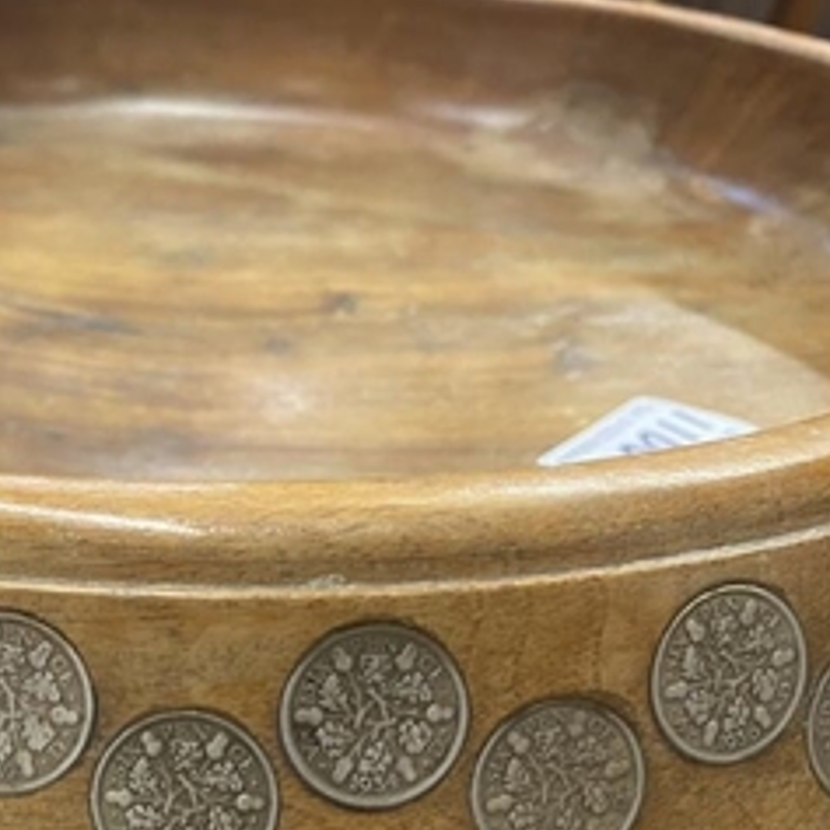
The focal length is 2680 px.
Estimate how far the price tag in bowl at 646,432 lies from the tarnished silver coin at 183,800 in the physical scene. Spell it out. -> five inches
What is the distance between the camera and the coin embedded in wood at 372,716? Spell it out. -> eleven inches
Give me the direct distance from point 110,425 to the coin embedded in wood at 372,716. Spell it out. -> five inches
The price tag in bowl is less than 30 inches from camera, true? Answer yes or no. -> yes
